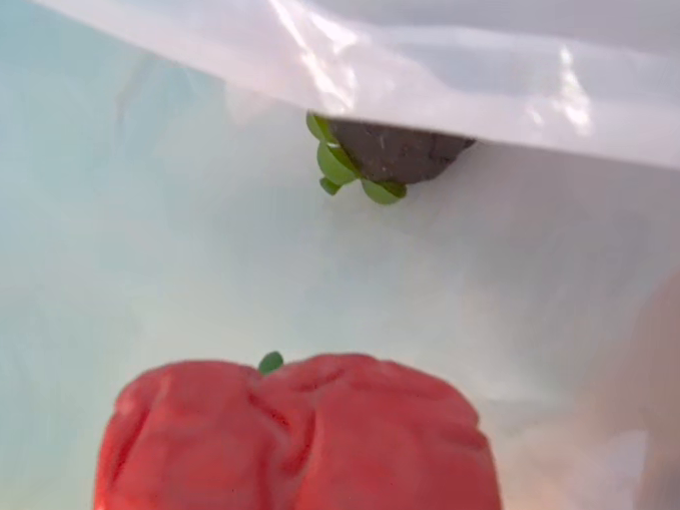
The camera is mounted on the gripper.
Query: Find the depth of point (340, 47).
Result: About 82mm.
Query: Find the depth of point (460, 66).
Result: About 83mm.
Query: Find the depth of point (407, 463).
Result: About 77mm.
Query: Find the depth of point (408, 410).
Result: About 81mm.
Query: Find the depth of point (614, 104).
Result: About 84mm.
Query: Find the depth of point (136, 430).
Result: About 79mm.
